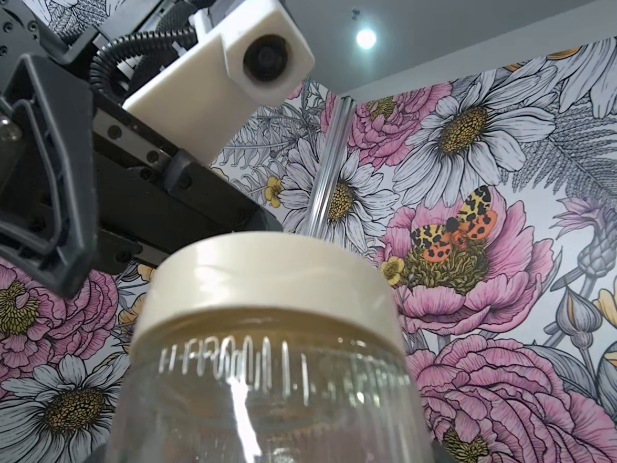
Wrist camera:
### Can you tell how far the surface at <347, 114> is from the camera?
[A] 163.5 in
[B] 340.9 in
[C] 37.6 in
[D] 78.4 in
[C]

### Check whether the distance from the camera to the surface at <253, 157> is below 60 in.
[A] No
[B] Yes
[B]

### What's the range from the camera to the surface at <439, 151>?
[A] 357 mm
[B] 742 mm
[B]

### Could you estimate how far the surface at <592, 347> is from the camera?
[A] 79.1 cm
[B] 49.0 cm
[B]

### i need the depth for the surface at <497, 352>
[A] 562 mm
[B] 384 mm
[A]

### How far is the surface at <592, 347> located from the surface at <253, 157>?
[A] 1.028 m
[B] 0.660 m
[B]

